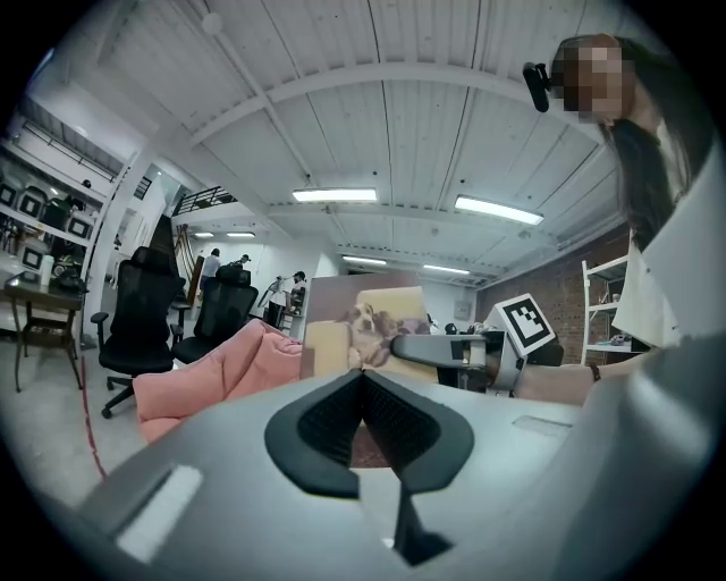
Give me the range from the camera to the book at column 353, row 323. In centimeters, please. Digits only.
20.7

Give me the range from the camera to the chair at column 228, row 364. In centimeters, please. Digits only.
68.0

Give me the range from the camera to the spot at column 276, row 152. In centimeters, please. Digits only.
189.9

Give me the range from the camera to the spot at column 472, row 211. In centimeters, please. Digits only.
247.2

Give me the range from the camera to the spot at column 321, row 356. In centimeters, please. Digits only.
19.2

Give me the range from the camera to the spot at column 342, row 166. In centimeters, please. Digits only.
208.5

